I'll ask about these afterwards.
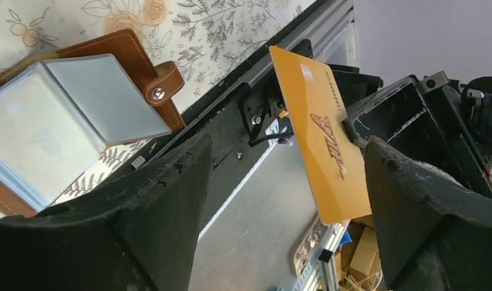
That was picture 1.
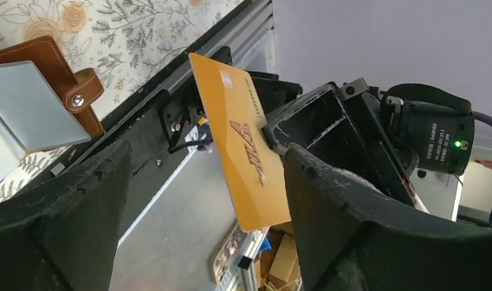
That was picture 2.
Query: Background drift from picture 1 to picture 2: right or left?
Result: left
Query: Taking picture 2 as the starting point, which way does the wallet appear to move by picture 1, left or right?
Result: right
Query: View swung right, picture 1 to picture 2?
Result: yes
